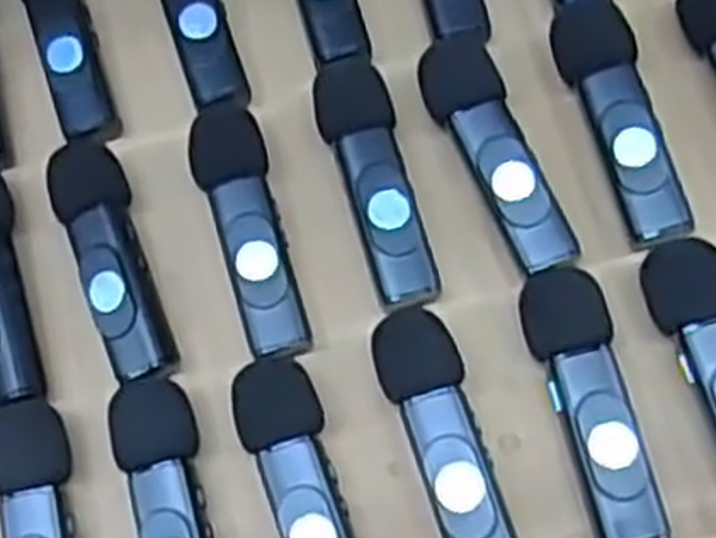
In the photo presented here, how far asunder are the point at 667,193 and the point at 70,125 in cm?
15.2

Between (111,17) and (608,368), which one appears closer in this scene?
(608,368)

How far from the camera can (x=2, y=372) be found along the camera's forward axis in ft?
0.905

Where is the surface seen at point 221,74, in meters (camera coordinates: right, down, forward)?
(-0.036, -0.051, 0.302)

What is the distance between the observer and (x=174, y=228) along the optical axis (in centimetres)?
30.3

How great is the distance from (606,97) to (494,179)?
36 mm

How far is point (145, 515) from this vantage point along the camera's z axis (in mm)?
265

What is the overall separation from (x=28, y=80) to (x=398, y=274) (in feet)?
0.385

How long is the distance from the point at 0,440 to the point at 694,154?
186mm

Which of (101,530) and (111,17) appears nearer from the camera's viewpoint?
(101,530)

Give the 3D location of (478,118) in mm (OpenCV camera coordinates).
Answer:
(29, -38, 294)

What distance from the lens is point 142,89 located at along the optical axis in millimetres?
314

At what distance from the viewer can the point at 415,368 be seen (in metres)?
0.276

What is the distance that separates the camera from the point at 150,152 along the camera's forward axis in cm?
30.7

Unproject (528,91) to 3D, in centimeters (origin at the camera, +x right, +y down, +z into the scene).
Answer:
(4.4, -4.7, 31.2)

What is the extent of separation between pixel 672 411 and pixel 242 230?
11.0 centimetres

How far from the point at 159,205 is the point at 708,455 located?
0.147 m

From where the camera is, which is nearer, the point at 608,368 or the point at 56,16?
the point at 608,368

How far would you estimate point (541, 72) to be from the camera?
0.312 metres

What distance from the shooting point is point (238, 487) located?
0.281 metres

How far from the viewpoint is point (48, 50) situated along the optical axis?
0.300m
